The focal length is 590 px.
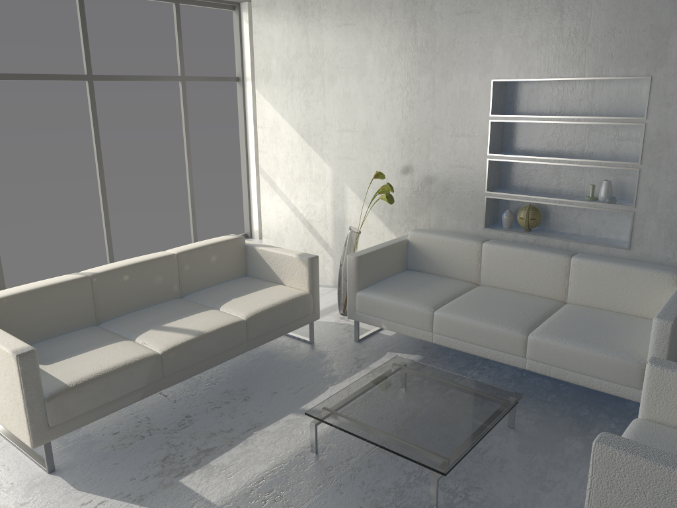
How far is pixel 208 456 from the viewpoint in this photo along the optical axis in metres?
2.70

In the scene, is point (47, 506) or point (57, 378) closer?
point (47, 506)

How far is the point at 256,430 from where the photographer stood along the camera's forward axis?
2.89m

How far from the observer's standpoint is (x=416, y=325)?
353cm

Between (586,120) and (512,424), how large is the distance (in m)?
1.84

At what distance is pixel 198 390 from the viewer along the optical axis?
3290mm

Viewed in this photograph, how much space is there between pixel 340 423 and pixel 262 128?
325 cm

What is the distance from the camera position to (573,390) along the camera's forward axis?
3.25m

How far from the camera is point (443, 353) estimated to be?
3.72 meters

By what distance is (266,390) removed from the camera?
328cm

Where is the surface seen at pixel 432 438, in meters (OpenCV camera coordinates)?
(0.40, 0.78, 2.48)

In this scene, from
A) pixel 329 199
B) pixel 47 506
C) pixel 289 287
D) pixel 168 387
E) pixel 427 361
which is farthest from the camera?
pixel 329 199

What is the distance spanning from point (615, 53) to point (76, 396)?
3312 mm

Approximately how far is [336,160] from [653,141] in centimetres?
230

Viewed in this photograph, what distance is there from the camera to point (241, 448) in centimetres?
275

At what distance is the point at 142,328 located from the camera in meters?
3.19

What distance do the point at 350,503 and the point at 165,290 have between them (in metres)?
1.83

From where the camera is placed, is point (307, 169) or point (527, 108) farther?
point (307, 169)

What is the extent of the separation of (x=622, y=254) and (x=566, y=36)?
133 cm

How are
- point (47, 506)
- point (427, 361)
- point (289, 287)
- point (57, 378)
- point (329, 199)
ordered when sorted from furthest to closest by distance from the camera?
1. point (329, 199)
2. point (289, 287)
3. point (427, 361)
4. point (57, 378)
5. point (47, 506)

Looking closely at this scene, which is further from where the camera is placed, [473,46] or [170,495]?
[473,46]

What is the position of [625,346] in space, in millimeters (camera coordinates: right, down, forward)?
(1419, 459, 2897)

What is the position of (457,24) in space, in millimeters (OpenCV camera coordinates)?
(782, -1505, 3841)
